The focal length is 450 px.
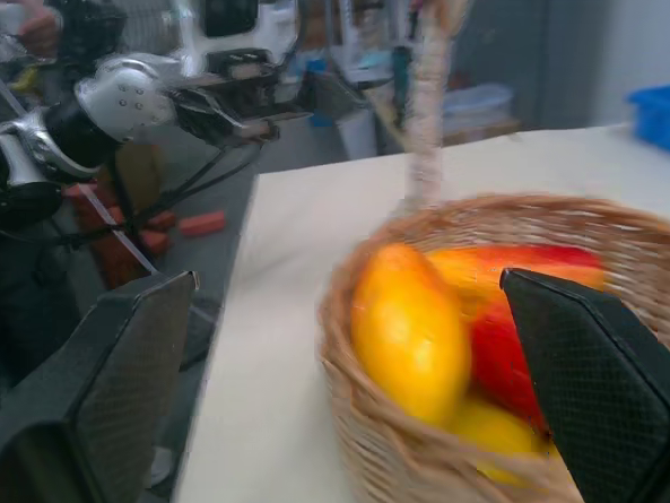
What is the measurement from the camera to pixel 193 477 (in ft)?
0.82

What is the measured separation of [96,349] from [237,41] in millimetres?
266

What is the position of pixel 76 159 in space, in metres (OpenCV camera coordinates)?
(-0.209, -0.074, 0.353)

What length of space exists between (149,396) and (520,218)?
0.26 metres

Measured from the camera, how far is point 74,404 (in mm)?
54

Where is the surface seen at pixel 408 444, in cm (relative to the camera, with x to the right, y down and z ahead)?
(2.6, 6.8, 15.6)

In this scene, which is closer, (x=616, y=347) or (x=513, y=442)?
(x=616, y=347)

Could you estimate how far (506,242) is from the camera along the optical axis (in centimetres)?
29.5

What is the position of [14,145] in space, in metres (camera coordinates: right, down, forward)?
(-0.248, -0.082, 0.336)

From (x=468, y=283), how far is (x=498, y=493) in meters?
0.11

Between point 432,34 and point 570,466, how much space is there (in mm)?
197

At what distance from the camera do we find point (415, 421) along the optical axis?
15.4 cm

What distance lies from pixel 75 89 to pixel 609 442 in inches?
15.44

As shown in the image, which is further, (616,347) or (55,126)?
(55,126)

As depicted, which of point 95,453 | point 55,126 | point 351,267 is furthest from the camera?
point 55,126

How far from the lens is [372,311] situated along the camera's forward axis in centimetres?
20.0

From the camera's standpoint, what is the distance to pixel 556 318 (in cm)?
8.2

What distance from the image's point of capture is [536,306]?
0.09 metres

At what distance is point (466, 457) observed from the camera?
137 mm

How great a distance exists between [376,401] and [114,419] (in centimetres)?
11.8

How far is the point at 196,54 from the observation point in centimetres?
28.7

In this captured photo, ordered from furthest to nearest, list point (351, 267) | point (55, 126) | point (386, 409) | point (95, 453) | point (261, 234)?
point (261, 234)
point (55, 126)
point (351, 267)
point (386, 409)
point (95, 453)

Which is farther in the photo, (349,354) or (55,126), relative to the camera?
(55,126)
